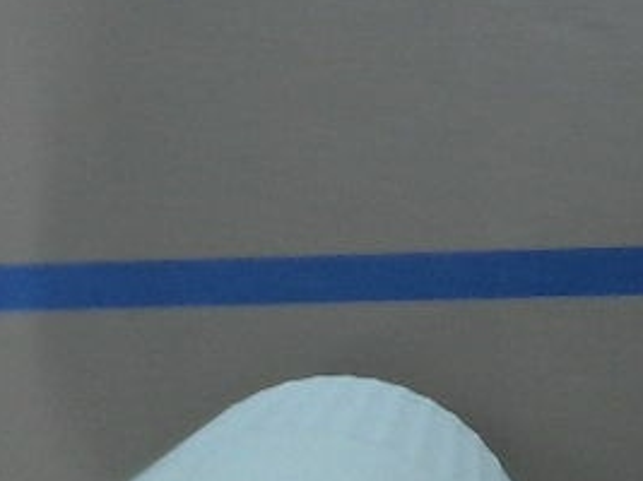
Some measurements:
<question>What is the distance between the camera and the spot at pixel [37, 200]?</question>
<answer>0.262 m.</answer>
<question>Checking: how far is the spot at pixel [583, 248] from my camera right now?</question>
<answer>0.237 m.</answer>
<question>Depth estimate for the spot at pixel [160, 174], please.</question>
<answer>0.256 m.</answer>
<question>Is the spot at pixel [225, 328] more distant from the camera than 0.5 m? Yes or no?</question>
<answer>No.</answer>
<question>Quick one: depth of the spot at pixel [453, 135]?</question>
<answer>0.244 m.</answer>
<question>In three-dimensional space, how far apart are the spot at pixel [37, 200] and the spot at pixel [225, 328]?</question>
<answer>0.052 m.</answer>
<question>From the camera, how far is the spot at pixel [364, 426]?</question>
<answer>0.206 m.</answer>
